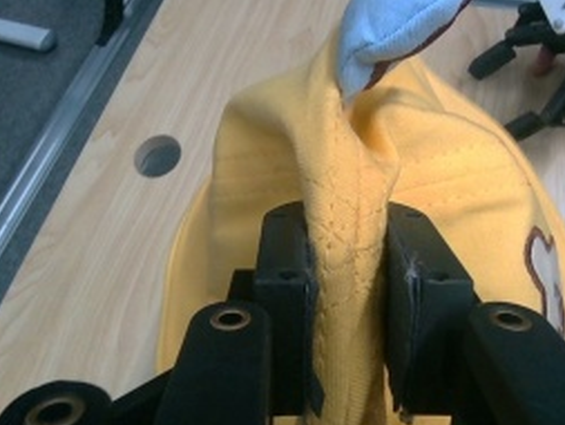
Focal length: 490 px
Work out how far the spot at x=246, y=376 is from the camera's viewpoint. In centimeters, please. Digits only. 6.1
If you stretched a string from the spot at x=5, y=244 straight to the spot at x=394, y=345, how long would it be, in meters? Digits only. 1.349
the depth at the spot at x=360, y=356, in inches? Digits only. 3.5
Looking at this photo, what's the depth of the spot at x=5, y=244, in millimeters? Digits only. 1228
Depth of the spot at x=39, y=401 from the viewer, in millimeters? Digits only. 61
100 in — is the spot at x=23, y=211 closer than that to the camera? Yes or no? Yes.
